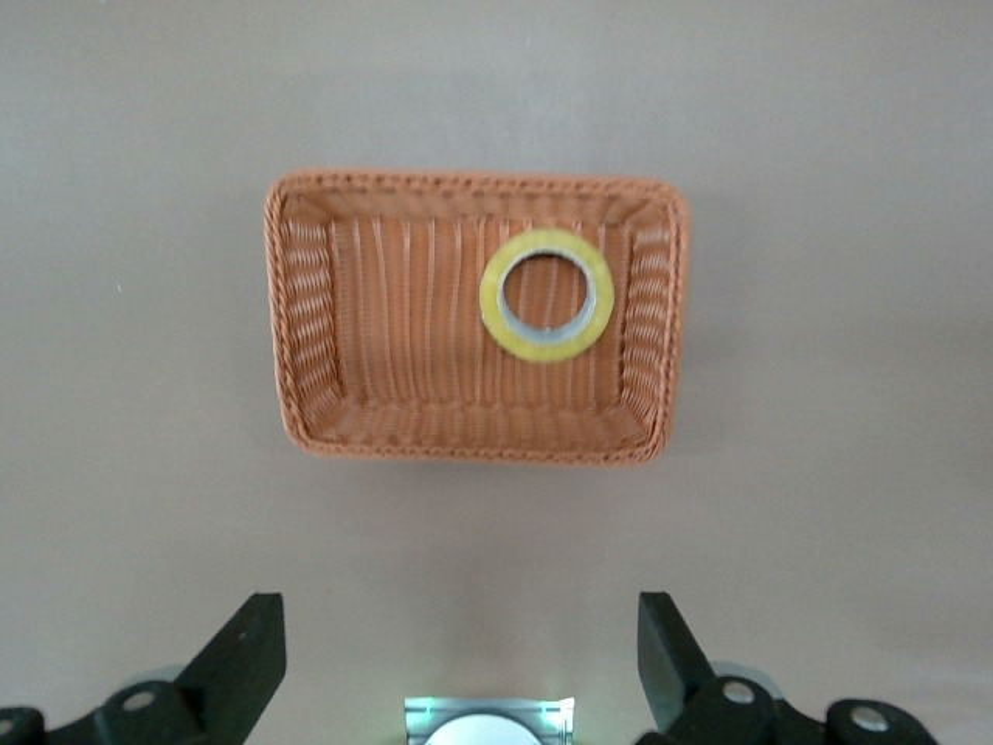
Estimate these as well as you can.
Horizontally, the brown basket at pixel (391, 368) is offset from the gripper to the left.
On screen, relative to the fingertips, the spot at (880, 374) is higher.
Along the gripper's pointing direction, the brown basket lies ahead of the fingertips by 41.2 cm.
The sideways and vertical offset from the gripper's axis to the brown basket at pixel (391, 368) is 9.5 cm to the left and 3.6 cm up.
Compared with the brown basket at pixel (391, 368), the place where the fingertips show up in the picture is lower.
